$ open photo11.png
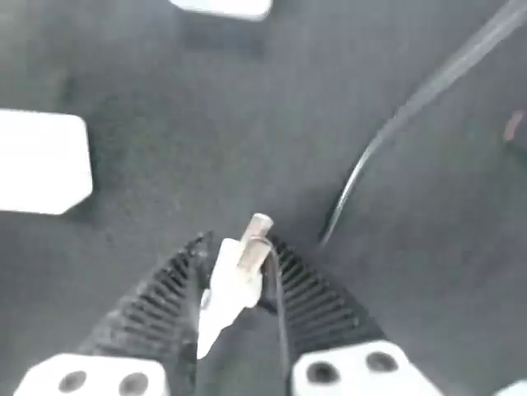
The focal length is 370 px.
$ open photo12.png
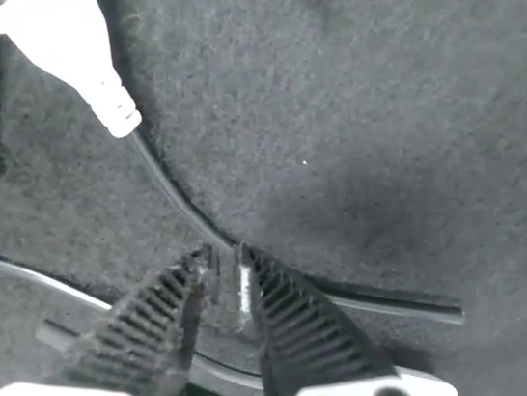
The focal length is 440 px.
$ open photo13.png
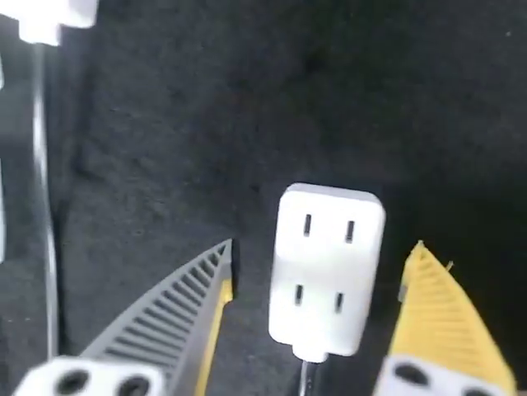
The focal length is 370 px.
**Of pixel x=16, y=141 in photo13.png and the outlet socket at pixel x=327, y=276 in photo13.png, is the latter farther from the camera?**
No.

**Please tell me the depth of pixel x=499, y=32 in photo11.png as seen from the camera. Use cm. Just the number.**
12.3

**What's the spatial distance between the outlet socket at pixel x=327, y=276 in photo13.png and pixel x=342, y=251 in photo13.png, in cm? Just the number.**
0.9

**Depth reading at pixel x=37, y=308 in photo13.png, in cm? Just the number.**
16.2

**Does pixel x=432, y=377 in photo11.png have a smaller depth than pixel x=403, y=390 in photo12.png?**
No.

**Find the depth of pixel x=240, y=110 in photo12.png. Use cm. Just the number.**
12.0

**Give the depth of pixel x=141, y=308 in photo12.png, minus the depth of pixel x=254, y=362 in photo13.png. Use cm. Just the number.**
-4.1

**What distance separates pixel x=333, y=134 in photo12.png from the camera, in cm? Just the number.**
12.3

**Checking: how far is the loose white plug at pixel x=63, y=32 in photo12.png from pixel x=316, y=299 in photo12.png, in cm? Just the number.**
8.6

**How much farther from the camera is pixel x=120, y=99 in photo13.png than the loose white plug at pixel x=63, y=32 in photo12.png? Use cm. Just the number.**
3.9

